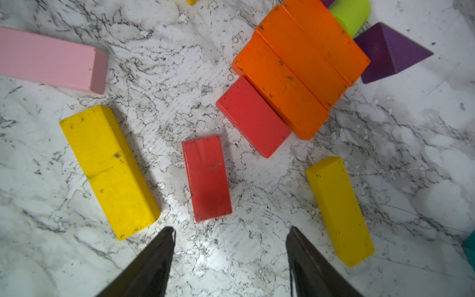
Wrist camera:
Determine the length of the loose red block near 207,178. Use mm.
60 mm.
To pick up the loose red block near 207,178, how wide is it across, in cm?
3.0 cm.
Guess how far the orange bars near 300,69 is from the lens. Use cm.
13.9 cm.
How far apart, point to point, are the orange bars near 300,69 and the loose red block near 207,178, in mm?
114 mm.
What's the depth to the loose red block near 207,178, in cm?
13.1 cm.
